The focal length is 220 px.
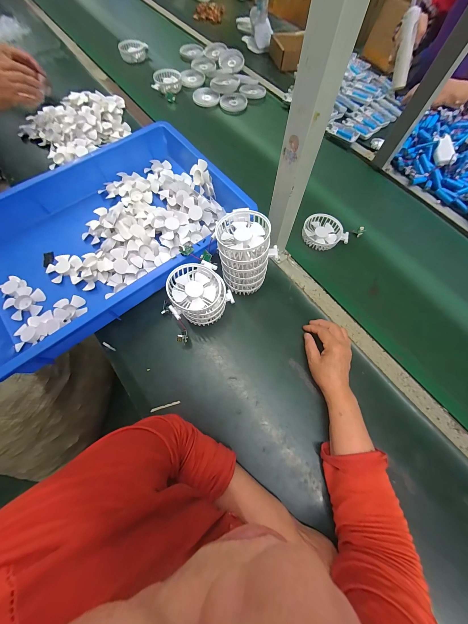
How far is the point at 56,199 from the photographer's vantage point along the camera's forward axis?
0.520m

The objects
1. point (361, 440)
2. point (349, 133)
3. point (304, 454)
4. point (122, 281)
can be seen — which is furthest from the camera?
point (349, 133)

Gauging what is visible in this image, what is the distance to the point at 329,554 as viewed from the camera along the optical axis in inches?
12.24

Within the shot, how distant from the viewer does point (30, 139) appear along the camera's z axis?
614 mm

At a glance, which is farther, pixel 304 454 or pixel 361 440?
pixel 304 454

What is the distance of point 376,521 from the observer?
0.983 feet

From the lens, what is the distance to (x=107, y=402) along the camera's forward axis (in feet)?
2.957

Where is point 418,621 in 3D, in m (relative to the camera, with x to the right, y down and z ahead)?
(0.191, 0.320, 0.232)

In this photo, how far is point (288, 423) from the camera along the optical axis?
0.401 metres

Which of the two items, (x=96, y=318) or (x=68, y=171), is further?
(x=68, y=171)

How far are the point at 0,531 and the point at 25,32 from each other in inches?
55.90

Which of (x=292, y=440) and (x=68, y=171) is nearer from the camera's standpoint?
(x=292, y=440)

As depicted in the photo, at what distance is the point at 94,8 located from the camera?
34.91 inches

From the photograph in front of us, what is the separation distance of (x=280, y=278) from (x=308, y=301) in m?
0.079

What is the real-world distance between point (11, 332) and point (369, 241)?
0.787 m

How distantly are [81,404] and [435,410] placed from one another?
102.2 cm

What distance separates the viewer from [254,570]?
247 millimetres

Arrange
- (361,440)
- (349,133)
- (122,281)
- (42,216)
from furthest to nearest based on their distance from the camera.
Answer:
(349,133)
(42,216)
(122,281)
(361,440)

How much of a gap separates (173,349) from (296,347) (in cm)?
24.4

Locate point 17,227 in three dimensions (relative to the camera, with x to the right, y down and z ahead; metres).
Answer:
(-0.482, -0.188, 0.499)

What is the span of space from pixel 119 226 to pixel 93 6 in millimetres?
1164

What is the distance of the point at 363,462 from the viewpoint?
13.13 inches

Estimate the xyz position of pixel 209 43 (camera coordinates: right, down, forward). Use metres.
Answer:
(-0.085, -0.941, 0.786)
